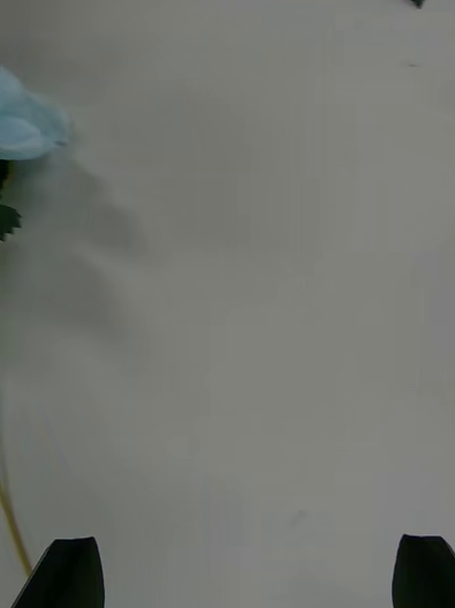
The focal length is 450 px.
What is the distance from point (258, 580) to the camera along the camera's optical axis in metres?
0.23

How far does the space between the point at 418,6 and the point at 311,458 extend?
0.721ft

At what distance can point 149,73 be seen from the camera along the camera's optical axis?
244 mm

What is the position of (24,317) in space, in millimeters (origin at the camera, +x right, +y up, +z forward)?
(-117, -8, 263)

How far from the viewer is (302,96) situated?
225 millimetres

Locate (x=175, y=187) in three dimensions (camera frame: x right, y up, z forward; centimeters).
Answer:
(-2.7, 6.1, 24.1)

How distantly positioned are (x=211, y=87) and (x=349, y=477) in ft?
0.68

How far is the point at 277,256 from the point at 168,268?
58 millimetres

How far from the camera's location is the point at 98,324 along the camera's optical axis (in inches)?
9.89

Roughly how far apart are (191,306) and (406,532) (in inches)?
6.07

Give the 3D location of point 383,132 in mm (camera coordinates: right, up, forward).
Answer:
(73, 81, 215)

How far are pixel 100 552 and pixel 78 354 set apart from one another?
0.11 meters

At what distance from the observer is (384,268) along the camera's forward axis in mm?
215

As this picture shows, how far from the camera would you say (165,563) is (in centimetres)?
24.1

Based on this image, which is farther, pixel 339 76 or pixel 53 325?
pixel 53 325

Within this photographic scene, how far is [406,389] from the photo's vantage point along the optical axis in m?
0.21

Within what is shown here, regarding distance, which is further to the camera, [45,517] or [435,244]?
[45,517]

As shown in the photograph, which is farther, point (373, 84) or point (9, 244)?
point (9, 244)

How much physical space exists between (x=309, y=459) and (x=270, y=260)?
4.01 inches

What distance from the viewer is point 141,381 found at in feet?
0.80

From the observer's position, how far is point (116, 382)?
248 millimetres
